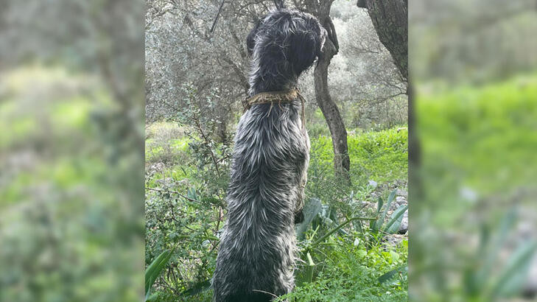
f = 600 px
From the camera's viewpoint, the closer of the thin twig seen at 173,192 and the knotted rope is the knotted rope.
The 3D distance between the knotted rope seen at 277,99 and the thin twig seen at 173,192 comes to fifty-three centimetres.
